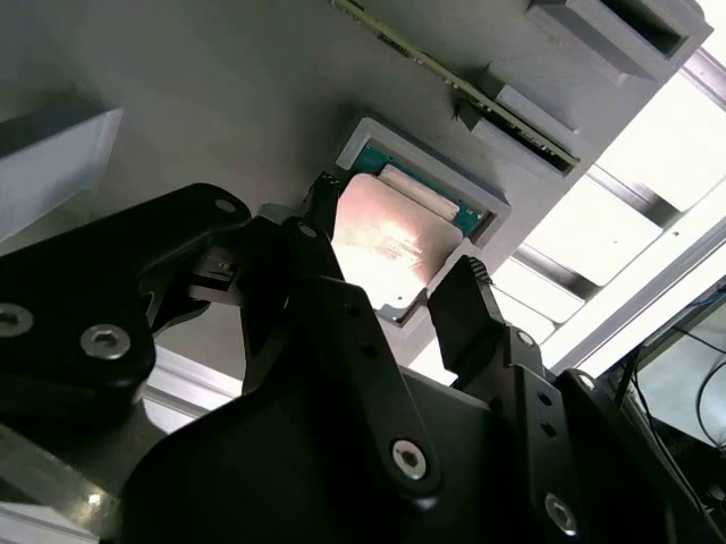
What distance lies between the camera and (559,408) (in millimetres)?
91

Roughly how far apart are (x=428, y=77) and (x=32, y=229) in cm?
15.6

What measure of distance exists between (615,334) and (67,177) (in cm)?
21.8

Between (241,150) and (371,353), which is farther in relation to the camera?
(241,150)

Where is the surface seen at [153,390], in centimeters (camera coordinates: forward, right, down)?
(22.5, -10.4, 6.1)

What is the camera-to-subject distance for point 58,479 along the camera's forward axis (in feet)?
0.182

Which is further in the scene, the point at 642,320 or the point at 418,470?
the point at 642,320

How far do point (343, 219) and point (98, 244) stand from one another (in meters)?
0.077

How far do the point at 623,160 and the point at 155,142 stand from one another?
16.0cm

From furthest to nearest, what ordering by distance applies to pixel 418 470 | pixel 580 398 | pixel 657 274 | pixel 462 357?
pixel 657 274, pixel 462 357, pixel 580 398, pixel 418 470

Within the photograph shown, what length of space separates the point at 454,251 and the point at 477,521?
0.318 ft

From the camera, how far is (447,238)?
14.7cm

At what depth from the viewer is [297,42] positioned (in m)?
0.133

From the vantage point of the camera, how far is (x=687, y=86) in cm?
14.2

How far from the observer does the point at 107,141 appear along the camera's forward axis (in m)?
0.148

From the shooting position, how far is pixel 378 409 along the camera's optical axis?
0.222 ft

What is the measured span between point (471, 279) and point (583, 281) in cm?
7.4

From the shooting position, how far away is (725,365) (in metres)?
1.126

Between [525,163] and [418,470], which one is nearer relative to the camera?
[418,470]

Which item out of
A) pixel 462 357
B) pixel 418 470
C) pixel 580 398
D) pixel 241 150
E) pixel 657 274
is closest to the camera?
pixel 418 470

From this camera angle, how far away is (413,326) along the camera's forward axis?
17.3 centimetres

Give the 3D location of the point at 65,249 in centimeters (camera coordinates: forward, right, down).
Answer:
(7.5, -4.9, -0.3)

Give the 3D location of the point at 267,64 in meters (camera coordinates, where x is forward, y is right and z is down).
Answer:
(0.136, -0.029, -0.063)
